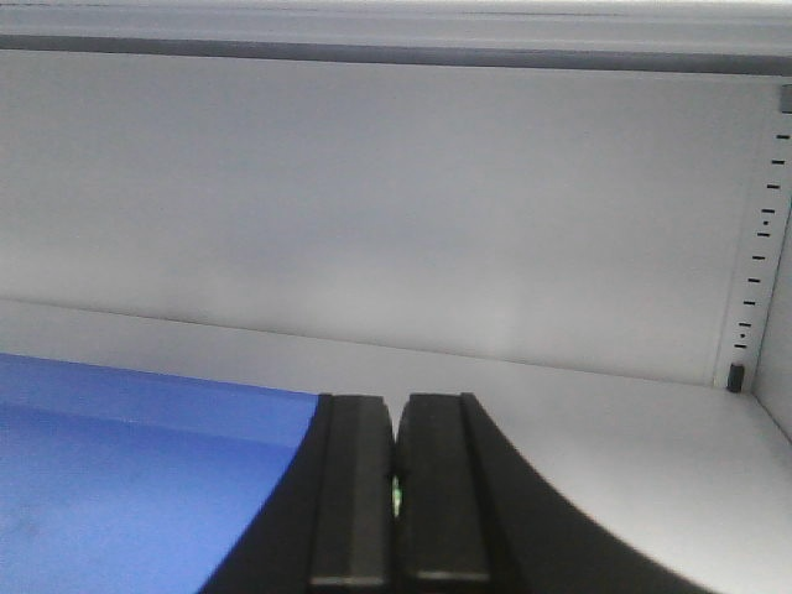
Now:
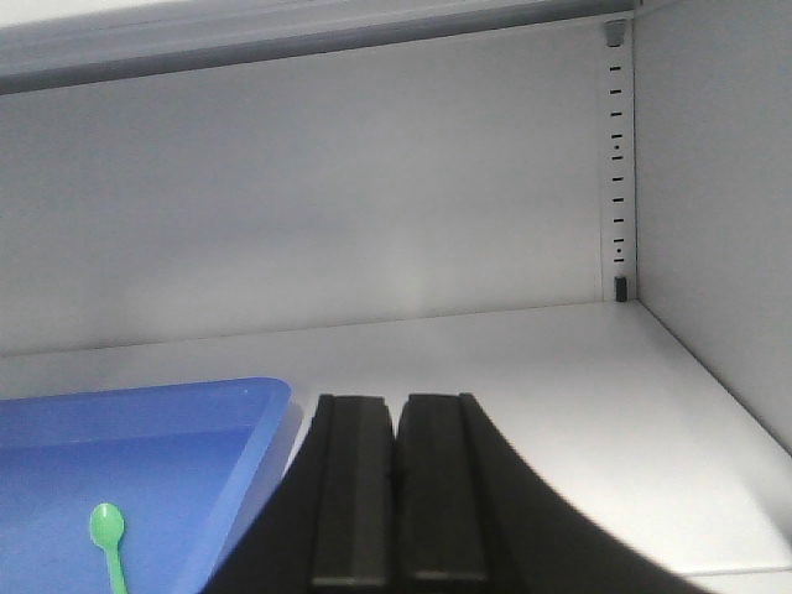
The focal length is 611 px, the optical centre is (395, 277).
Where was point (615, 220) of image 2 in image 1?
[745, 302]
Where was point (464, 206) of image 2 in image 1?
[577, 253]
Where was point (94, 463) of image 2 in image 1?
[152, 451]
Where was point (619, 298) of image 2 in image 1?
[731, 388]
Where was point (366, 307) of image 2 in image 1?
[448, 337]
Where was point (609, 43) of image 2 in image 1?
[782, 109]
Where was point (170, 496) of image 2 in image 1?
[224, 512]
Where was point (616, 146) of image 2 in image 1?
[765, 222]
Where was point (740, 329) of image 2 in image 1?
out of view
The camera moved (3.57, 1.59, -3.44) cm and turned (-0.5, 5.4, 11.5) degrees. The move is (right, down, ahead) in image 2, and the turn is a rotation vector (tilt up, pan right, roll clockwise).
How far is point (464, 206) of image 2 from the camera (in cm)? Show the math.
Match in image 1: (577, 253)
Lens distortion: small
Corrected for the turn = (577, 253) rotated by (0.5, -5.4, -11.5) degrees = (508, 219)
Disparity in x = 508 - 464 = 44 px
Pixels from centre = 508 - 395 = 113 px
Depth = (focal length * move right - pixels from centre * move ahead) / disparity = (611 * 3.57 - 113 * (-3.44)) / 44 = (2181.27 - (-388.72)) / 44 = 2569.99 / 44 = 58.4 cm
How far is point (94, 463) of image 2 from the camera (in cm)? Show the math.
Match in image 1: (152, 451)
Lens distortion: small
Corrected for the turn = (152, 451) rotated by (0.5, -5.4, -11.5) degrees = (125, 505)
Disparity in y = 505 - 463 = 42 px
Pixels from centre = 505 - 277 = 228 px
Depth = (focal length * move down - pixels from centre * move ahead) / disparity = (611 * 1.59 - 228 * (-3.44)) / 42 = (971.49 - (-784.32)) / 42 = 1755.81 / 42 = 41.8 cm
